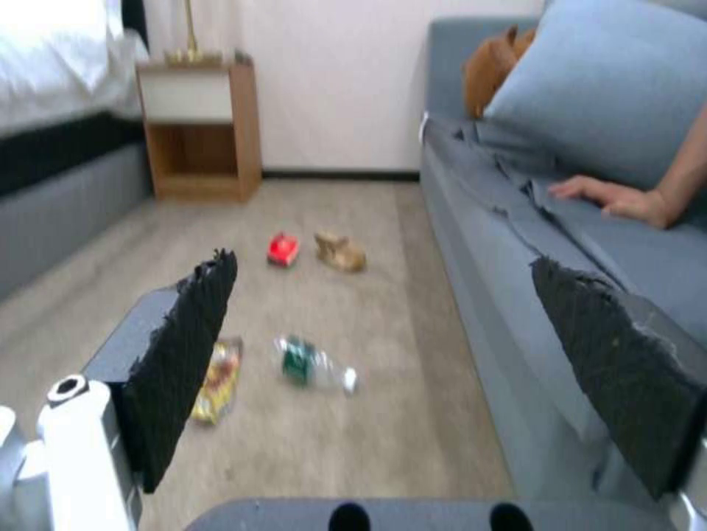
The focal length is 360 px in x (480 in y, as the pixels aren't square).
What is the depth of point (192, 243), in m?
1.273
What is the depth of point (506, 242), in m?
0.561
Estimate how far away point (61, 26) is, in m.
1.112
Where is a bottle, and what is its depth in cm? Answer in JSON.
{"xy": [308, 366], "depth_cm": 71.5}
